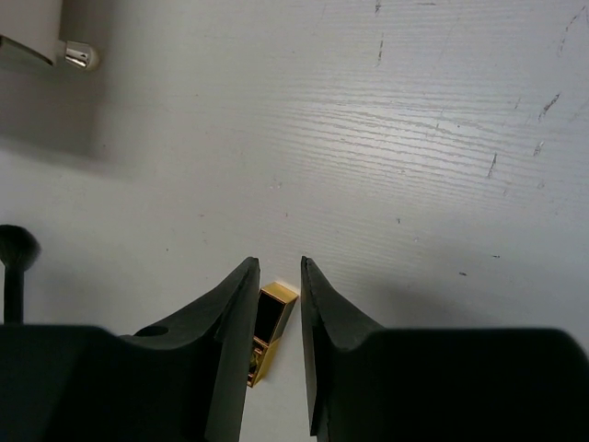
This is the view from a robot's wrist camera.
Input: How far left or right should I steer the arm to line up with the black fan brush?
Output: In the left-right direction, the black fan brush is displaced from the claw by 28.7 cm left.
